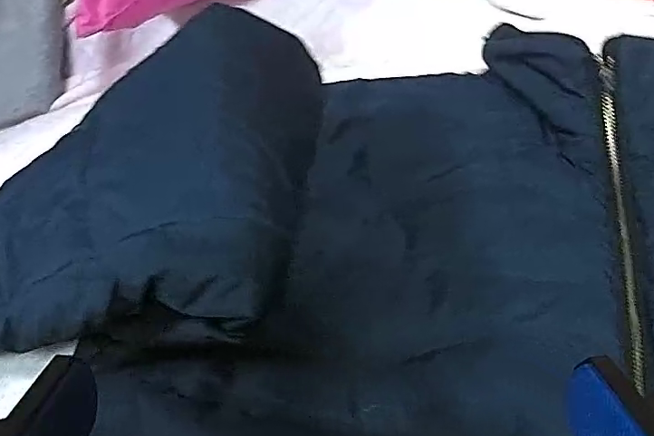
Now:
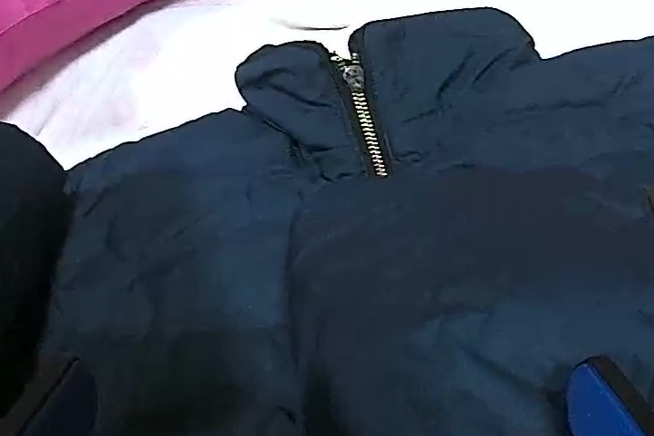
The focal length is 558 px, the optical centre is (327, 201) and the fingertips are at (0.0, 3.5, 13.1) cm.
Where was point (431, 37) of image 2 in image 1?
out of view
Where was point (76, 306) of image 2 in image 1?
[323, 227]
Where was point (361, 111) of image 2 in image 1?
[607, 109]
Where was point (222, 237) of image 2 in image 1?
[476, 191]
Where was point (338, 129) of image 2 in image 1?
[587, 119]
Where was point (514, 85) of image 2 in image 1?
out of view
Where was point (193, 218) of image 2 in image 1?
[447, 168]
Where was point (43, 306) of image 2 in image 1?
[298, 220]
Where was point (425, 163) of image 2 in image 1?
[653, 169]
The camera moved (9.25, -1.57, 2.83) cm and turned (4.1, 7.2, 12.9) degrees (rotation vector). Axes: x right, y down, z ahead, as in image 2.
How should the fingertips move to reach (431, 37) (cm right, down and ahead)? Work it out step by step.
Match in image 1: out of view, so can't triangulate
Depth ~ 29.2 cm
Right of the camera ~ 5.7 cm
Down from the camera ~ -9.0 cm
From the fingertips = (right, down, depth) - fingertips = (5.7, -9.0, 29.2) - (0.0, 3.5, 13.1) = (5.7, -12.5, 16.1) cm
Between the fingers? no
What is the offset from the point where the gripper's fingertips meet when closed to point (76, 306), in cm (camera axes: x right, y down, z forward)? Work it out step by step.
Match in image 1: (323, 227)
Lens distortion: too large to triangulate
Depth ~ 25.0 cm
Right of the camera ~ -12.3 cm
Down from the camera ~ 5.1 cm
From the fingertips = (right, down, depth) - fingertips = (-12.3, 5.1, 25.0) - (0.0, 3.5, 13.1) = (-12.3, 1.6, 11.9) cm
Between the fingers? no
